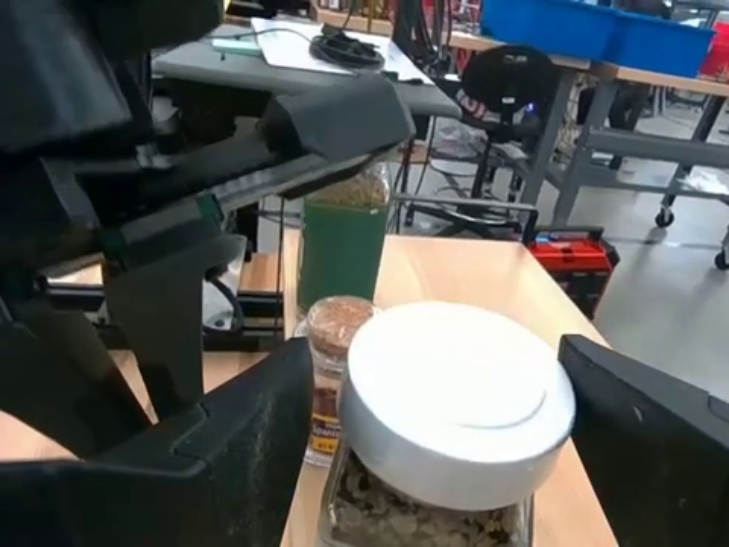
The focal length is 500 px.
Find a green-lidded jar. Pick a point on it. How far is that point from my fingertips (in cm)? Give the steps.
Where the fingertips would meet: at (443, 359), depth: about 10.9 cm
Green-lidded jar: at (345, 210), depth: about 24.0 cm
Forward = object depth - fingertip depth = 24.0 - 10.9 = 13.1 cm
Right of the fingertips: about -3.4 cm
Down from the fingertips: about -4.9 cm
Distance = sqrt(forward^2 + right^2 + down^2) = sqrt(13.1^2 + (-3.4)^2 + (-4.9)^2) = 14.4 cm
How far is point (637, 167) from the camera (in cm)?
319.1
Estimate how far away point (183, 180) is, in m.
0.118
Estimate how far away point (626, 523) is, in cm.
8.2
